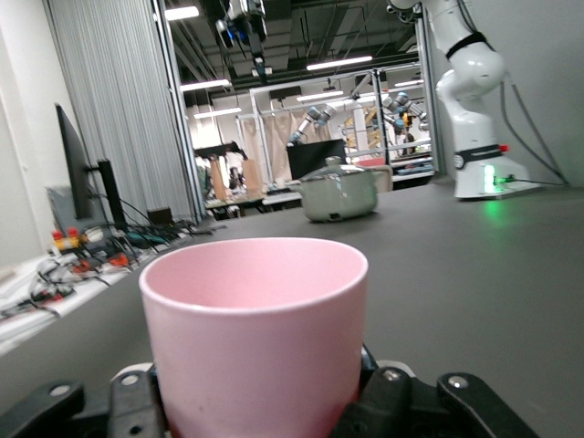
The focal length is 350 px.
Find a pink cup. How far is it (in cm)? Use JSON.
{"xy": [256, 319], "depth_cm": 8.1}
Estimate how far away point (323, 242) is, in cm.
13.1
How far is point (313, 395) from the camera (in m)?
0.090
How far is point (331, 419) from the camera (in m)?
0.097
